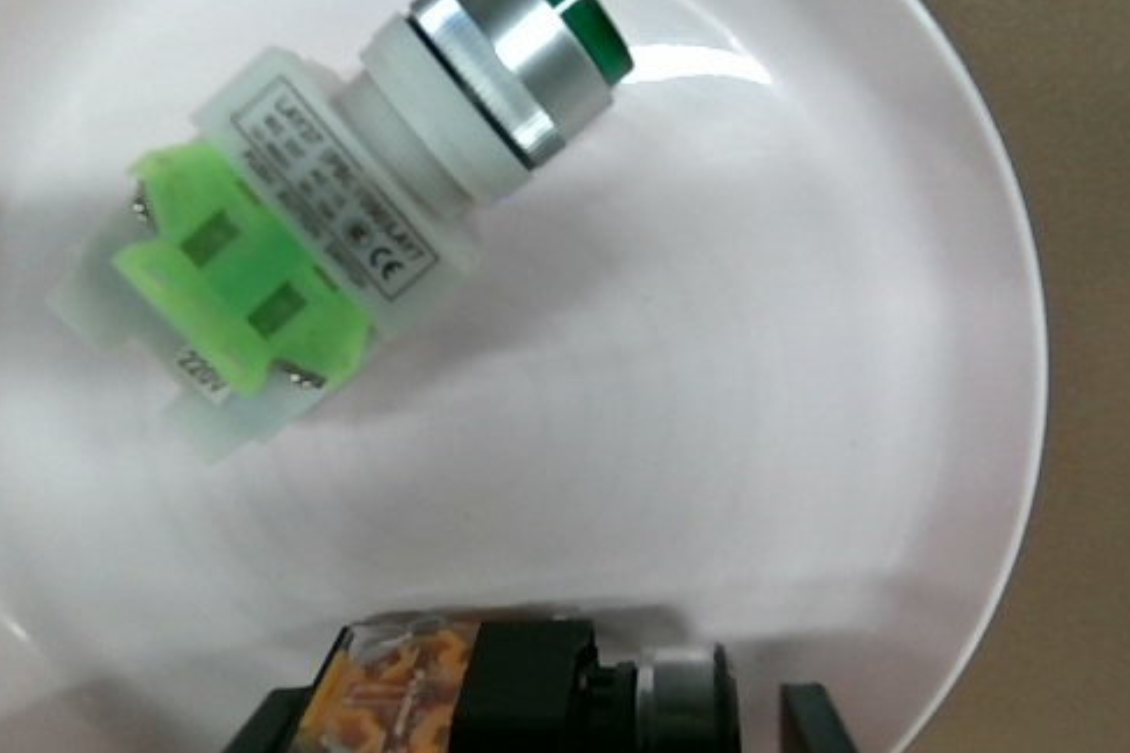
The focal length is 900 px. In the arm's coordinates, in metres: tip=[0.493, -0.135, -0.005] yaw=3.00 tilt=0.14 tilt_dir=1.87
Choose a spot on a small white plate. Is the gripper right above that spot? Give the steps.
Small white plate: at (728, 398)
Going straight down, the gripper lands at: (548, 712)
Gap right in the picture ≈ 0.032 m
Gap up in the picture ≈ 0.059 m
Picture right, in the arm's axes = (cos(yaw), sin(yaw)) = (cos(3.00), sin(3.00)) = (-0.990, 0.141)
Picture up, in the arm's axes = (-sin(yaw), cos(yaw)) = (-0.141, -0.990)
Move = gap right × picture right + gap up × picture up = 0.032 × (-0.990, 0.141) + 0.059 × (-0.141, -0.990) = (-0.040, -0.054) m
Goal = tip + move = (0.493, -0.135) + (-0.040, -0.054) = (0.453, -0.189) m
Length of the move = √((-0.040)² + (-0.054)²) = 0.067 m
Lined up (within 0.02 m)? 0.067 ≥ 0.02, so no
